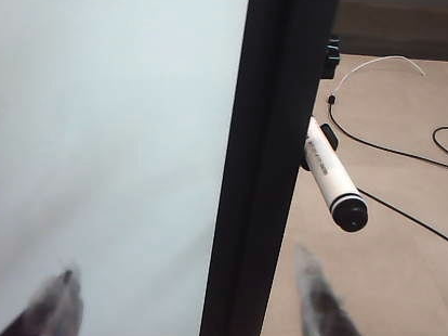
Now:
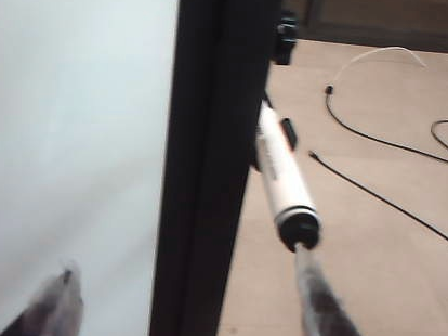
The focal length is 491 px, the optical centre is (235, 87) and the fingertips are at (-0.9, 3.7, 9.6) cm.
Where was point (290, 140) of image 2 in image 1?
[331, 142]
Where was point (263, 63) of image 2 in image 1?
[315, 77]
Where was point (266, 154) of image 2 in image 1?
[315, 154]
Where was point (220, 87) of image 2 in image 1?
[279, 98]
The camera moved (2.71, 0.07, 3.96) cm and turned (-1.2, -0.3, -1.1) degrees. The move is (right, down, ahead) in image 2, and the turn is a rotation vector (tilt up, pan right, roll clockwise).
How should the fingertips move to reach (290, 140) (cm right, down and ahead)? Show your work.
Same point in image 1: (331, 142)
Lens distortion: small
Without the rotation = (331, 142) rotated by (1.2, 0.3, 1.1) degrees = (332, 134)
Shift in x = 332 - 290 = 42 px
Pixels from centre = 332 - 235 = 97 px
Depth = (focal length × move right - pixels from centre × move ahead) / shift = (491 × 2.71 - 97 × 3.96) / 42 = (1330.61 - 384.12) / 42 = 946.49 / 42 = 22.5 cm
Right of the camera = (x - centre x) × depth / focal length = (290 - 235) × 22.5 / 491 = 2.5 cm
Down from the camera = (y - centre y) × depth / focal length = (140 - 87) × 22.5 / 491 = 2.4 cm
From the fingertips = (right, down, depth) - fingertips = (2.5, 2.4, 22.5) - (-0.9, 3.7, 9.6) = (3.4, -1.3, 12.9) cm
Between the fingers? no
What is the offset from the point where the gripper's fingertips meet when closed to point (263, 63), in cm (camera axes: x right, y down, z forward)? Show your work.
Same point in image 1: (315, 77)
Lens distortion: small
Without the rotation = (315, 77) rotated by (1.2, 0.3, 1.1) degrees = (318, 68)
Shift in x = 318 - 263 = 55 px
Pixels from centre = 318 - 235 = 83 px
Depth = (focal length × move right - pixels from centre × move ahead) / shift = (491 × 2.71 - 83 × 3.96) / 55 = (1330.61 - 328.68) / 55 = 1001.93 / 55 = 18.2 cm
Right of the camera = (x - centre x) × depth / focal length = (263 - 235) × 18.2 / 491 = 1.0 cm
Down from the camera = (y - centre y) × depth / focal length = (63 - 87) × 18.2 / 491 = -0.9 cm
From the fingertips = (right, down, depth) - fingertips = (1.0, -0.9, 18.2) - (-0.9, 3.7, 9.6) = (1.9, -4.6, 8.6) cm
Between the fingers? no
